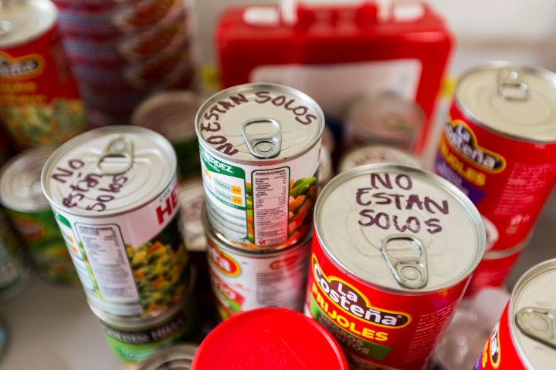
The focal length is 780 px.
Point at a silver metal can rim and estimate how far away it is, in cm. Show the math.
Pixel: (425, 176)
Edges: (316, 203), (484, 242)
Apparent span = sqrt((484 - 316)^2 + (242 - 203)^2) = 172 px
True span ≈ 9.0 cm
Depth = focal length * true span / apparent span = 780 * 9.0 / 172 = 40.8 cm
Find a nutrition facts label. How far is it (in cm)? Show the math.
Pixel: (109, 262)
Edges: (92, 225), (127, 302)
Apparent span = sqrt((127 - 92)^2 + (302 - 225)^2) = 85 px
True span ≈ 4.5 cm
Depth = focal length * true span / apparent span = 780 * 4.5 / 85 = 41.3 cm
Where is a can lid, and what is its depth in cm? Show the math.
Pixel: (399, 227)
Edges: (316, 206), (483, 250)
Apparent span = sqrt((483 - 316)^2 + (250 - 206)^2) = 173 px
True span ≈ 8.6 cm
Depth = focal length * true span / apparent span = 780 * 8.6 / 173 = 38.8 cm
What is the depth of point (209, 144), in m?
0.387
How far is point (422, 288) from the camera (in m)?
0.362
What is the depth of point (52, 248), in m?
0.520
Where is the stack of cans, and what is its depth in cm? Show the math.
Pixel: (258, 193)
Edges: (253, 308), (260, 84)
Apparent span = sqrt((260 - 253)^2 + (308 - 84)^2) = 224 px
True span ≈ 11.7 cm
Depth = focal length * true span / apparent span = 780 * 11.7 / 224 = 40.7 cm
